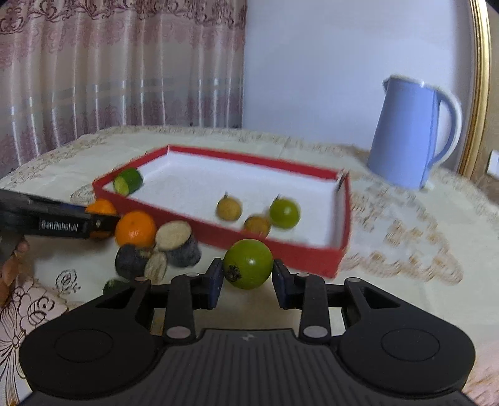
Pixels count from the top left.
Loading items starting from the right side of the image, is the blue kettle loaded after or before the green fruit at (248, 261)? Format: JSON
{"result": "before"}
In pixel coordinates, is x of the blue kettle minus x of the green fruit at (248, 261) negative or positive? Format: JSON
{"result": "positive"}
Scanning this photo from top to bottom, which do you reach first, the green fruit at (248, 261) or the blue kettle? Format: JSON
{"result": "the blue kettle"}
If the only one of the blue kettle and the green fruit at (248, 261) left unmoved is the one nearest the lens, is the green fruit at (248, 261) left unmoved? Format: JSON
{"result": "yes"}
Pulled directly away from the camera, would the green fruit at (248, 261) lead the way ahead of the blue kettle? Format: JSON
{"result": "no"}
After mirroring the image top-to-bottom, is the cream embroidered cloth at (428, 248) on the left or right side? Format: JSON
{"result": "right"}
